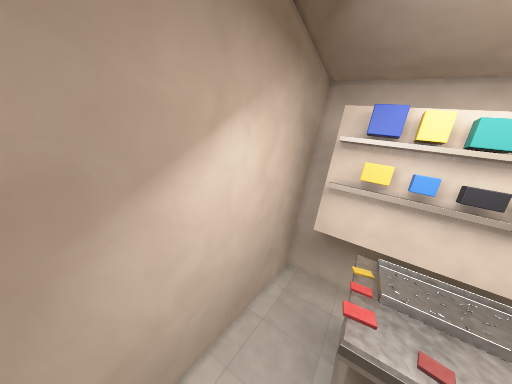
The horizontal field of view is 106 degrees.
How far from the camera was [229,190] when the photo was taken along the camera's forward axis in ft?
3.989

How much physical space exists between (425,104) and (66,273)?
2.907m

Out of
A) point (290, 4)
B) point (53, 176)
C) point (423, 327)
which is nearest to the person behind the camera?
point (53, 176)

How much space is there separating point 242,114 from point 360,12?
105.8 centimetres

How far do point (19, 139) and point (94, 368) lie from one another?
0.880 meters

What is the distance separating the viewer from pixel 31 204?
503 mm

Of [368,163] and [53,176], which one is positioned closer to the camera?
[53,176]

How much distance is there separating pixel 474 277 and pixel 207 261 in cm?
200.5

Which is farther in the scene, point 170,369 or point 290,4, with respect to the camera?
point 290,4

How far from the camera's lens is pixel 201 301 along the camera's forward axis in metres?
1.270

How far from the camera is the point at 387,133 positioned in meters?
1.554

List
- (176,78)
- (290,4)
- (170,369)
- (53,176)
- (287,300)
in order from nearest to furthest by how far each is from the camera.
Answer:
(53,176), (176,78), (170,369), (290,4), (287,300)

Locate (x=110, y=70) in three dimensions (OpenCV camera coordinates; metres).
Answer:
(-0.428, -0.357, 0.569)

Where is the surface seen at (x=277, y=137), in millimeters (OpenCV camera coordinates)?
(176, -446, 1585)

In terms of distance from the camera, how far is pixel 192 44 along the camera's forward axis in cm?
76.2

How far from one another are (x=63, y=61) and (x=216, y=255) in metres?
1.113

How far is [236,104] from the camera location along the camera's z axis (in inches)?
41.98

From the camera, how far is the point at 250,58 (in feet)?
3.498

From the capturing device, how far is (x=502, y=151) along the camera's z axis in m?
1.276

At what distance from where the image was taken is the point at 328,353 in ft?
5.426

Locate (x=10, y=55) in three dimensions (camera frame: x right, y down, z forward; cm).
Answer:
(-53.2, -29.6, 41.9)

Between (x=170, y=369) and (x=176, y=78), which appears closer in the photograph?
(x=176, y=78)

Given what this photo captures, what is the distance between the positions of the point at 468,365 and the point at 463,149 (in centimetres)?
139.1
